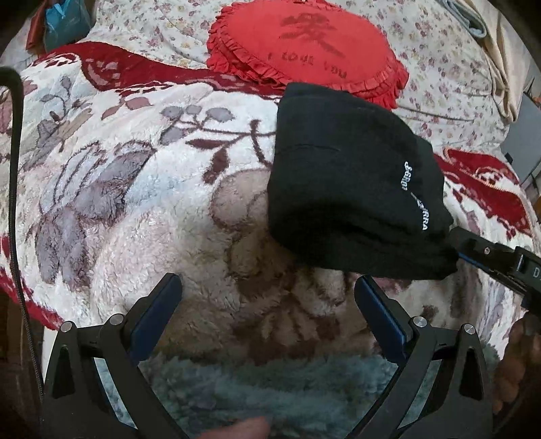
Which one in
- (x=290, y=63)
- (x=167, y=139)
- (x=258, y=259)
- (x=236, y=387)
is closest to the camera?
(x=236, y=387)

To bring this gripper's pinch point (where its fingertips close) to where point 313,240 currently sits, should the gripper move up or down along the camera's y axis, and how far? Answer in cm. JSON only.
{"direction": "up", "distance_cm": 2.4}

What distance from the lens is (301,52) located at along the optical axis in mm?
256

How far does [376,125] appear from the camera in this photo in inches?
6.14

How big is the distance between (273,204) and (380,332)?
8.7 centimetres

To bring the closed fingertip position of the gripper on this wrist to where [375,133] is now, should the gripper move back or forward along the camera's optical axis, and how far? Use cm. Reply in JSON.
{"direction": "forward", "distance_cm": 2.1}

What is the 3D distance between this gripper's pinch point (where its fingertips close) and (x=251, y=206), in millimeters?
48

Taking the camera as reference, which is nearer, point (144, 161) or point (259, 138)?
point (144, 161)

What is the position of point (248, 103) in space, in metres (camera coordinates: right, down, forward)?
(-0.023, -0.135, 0.211)

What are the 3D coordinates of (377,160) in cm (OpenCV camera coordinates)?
(8.2, -4.6, 13.7)

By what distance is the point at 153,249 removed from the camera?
0.381 ft

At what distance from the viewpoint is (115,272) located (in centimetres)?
10.6

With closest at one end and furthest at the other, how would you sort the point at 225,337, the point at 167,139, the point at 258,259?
the point at 225,337 → the point at 258,259 → the point at 167,139

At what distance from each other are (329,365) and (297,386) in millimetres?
25

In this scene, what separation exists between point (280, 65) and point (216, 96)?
0.466 feet

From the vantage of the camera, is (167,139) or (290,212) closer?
(290,212)

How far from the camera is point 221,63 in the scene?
29.8 cm

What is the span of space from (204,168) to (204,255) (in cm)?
6.8

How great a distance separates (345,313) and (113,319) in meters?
0.133

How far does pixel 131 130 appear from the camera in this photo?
15.7 cm

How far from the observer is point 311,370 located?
0.098m

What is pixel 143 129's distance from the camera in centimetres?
15.3

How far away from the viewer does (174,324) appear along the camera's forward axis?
0.101 m

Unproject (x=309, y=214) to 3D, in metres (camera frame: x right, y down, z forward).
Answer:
(0.021, -0.003, 0.105)

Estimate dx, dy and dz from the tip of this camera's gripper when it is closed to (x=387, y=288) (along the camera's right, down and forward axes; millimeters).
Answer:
(93, 18, 6)

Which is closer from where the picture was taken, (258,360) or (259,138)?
(258,360)

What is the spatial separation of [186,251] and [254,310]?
5.4cm
